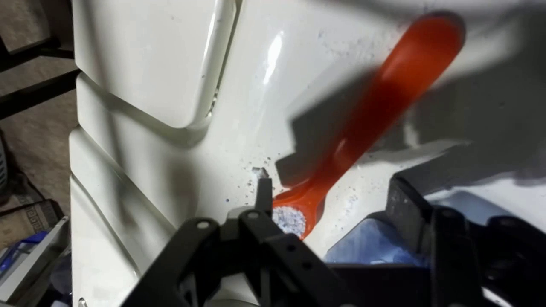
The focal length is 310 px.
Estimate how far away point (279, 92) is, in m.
0.150
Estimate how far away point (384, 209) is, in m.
0.182
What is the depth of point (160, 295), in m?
0.082
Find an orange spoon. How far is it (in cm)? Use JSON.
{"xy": [423, 53], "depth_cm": 11.7}
